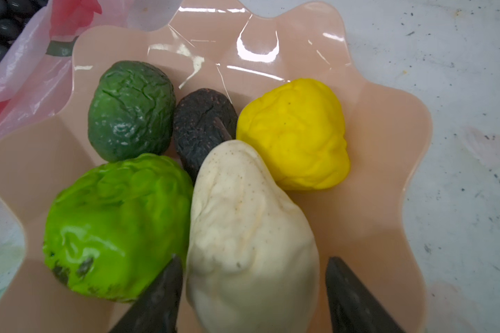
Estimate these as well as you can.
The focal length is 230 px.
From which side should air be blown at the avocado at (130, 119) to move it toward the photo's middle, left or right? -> left
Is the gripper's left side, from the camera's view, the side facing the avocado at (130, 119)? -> yes
